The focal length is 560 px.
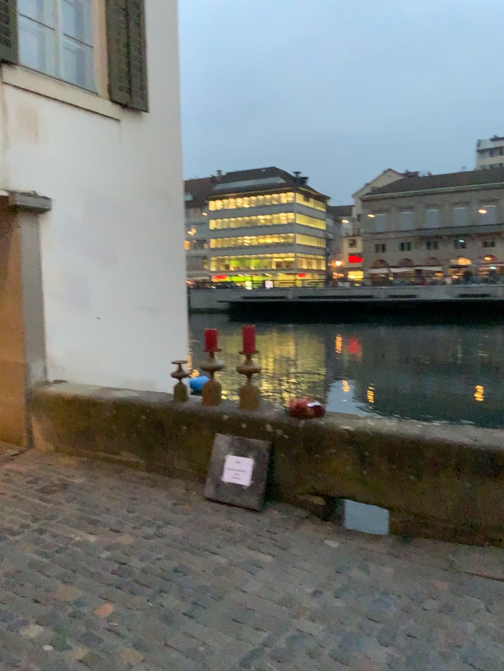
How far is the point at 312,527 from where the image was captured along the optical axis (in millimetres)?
3436

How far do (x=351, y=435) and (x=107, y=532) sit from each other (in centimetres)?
159

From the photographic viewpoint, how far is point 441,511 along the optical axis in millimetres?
3246

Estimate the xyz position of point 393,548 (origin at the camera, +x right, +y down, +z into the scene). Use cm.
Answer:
(81, 124, 313)

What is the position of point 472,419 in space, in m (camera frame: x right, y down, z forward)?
(1.40, 0.58, 3.50)

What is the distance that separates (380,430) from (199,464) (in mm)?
1392

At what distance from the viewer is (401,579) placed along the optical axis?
2775mm

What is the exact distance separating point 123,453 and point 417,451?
7.72 feet

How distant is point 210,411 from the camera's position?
13.5 ft

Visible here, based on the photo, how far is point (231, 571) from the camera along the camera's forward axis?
283cm

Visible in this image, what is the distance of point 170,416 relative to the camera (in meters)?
4.26

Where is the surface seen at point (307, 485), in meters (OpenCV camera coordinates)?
(0.37, 1.04, 3.68)

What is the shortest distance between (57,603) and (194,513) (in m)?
1.21

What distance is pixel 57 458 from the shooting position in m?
4.64

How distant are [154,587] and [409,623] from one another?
1.17 meters

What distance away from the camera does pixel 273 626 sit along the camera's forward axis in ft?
7.70

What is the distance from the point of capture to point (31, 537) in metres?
3.20
